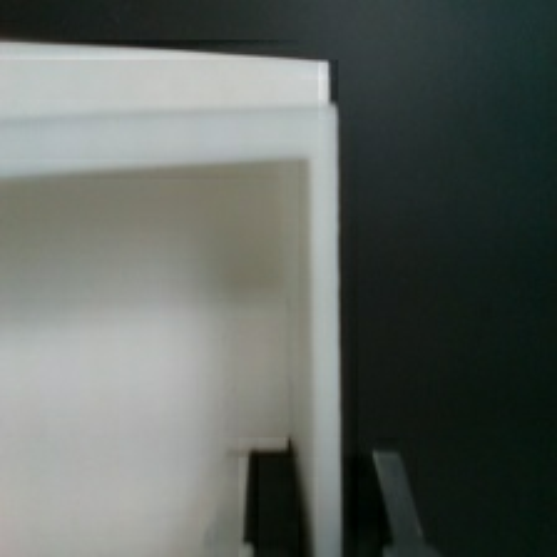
range to point x=486, y=145: 206mm
lens-to-point x=409, y=26 distance: 192mm
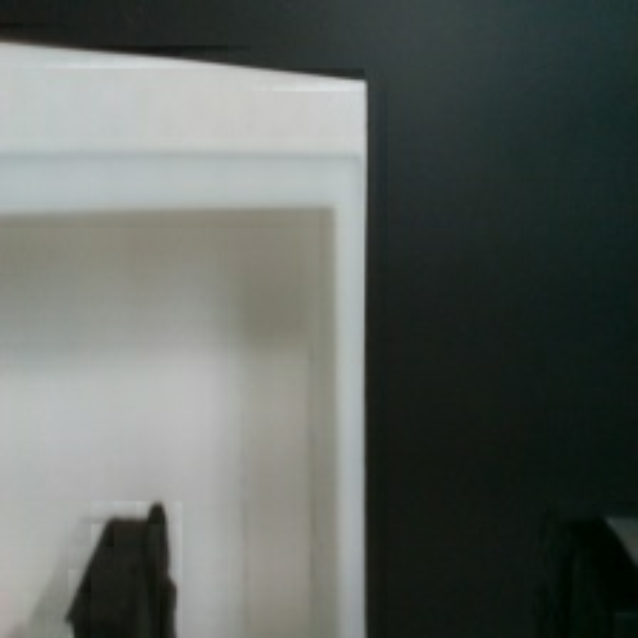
range to point x=377, y=602: 206mm
lens-to-point x=582, y=212 distance: 218mm
